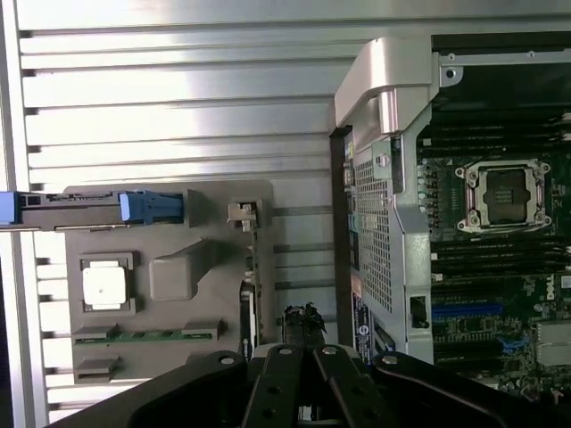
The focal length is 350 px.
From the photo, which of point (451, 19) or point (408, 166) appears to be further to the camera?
point (451, 19)

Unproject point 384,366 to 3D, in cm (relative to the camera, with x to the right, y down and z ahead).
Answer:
(2.9, 4.3, 10.1)

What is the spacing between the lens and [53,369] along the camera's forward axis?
37.8 cm

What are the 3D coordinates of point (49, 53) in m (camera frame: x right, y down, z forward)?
(-0.248, -0.173, 0.366)

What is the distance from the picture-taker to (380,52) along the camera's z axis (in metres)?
0.209

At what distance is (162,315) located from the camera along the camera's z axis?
1.219 feet

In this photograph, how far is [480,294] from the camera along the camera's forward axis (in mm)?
368

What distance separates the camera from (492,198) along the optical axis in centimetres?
36.3

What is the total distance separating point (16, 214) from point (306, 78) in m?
0.286

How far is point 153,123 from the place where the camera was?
371mm

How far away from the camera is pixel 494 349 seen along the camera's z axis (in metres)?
0.371

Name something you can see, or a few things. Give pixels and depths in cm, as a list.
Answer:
- gpu (254,295): 29.9 cm

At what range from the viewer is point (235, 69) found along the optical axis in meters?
0.370

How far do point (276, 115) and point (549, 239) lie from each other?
0.318 meters

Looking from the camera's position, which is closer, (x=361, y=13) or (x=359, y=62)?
(x=359, y=62)

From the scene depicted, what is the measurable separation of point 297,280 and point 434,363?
17.0 centimetres

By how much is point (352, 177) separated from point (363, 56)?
0.129 metres

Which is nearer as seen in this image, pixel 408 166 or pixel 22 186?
pixel 408 166
